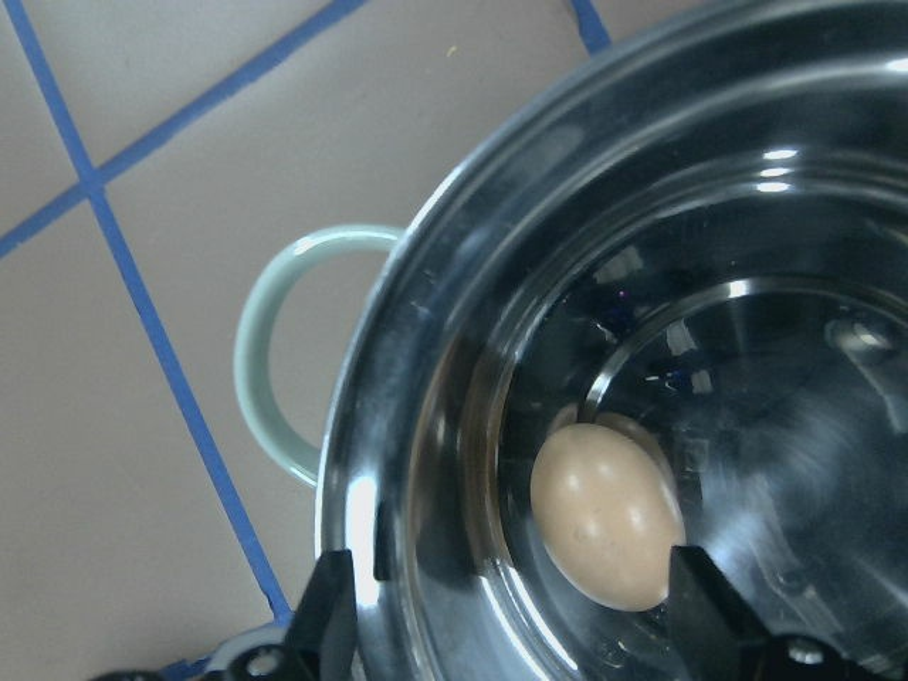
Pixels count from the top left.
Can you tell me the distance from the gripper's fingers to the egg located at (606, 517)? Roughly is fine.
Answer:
6 cm
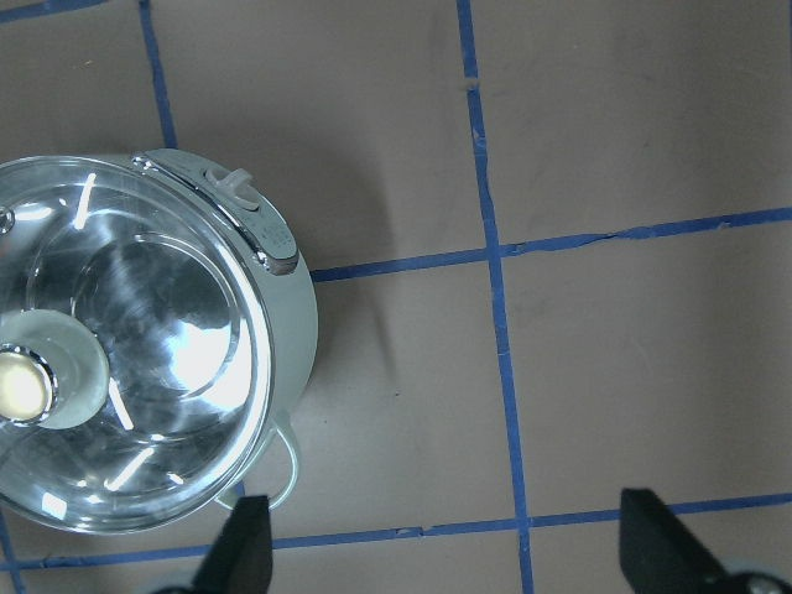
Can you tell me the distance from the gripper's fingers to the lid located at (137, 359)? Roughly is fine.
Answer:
36 cm
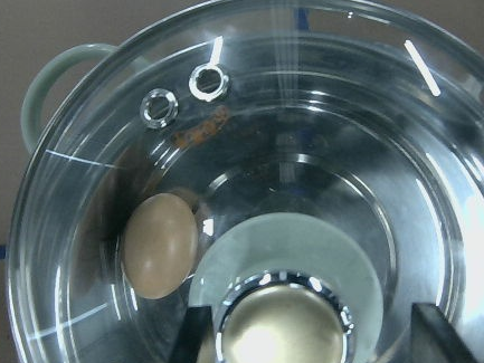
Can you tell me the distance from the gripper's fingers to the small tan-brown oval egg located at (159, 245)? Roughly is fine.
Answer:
14 cm
